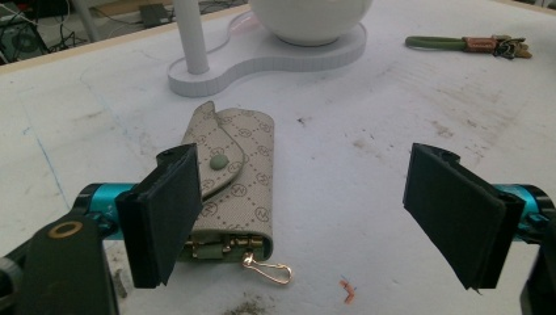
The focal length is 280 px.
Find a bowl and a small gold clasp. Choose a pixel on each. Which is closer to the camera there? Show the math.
Bowl: at (307, 22), depth: about 27.2 cm
Small gold clasp: at (249, 261), depth: about 14.4 cm
Comparison: 14.4 < 27.2
Closer: small gold clasp
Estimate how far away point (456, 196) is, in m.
0.079
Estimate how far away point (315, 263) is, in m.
0.149
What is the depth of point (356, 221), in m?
0.169
